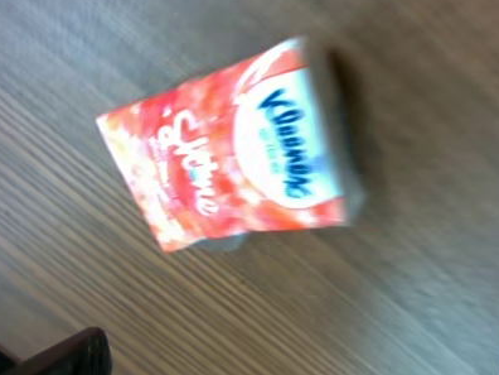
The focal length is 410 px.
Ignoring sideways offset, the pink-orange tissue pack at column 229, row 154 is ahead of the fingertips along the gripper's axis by 3.7cm.
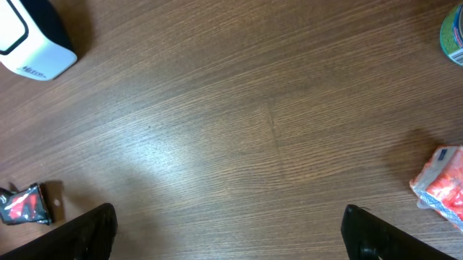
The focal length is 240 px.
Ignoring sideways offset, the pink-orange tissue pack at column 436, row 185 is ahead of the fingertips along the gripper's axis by 9.3cm.
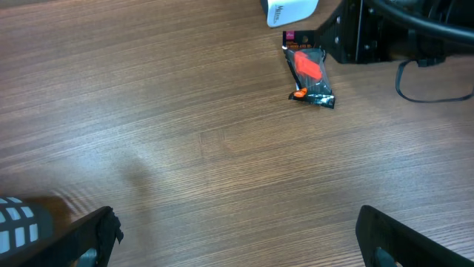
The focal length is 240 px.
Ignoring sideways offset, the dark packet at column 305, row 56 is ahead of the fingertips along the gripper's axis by 34.3cm.
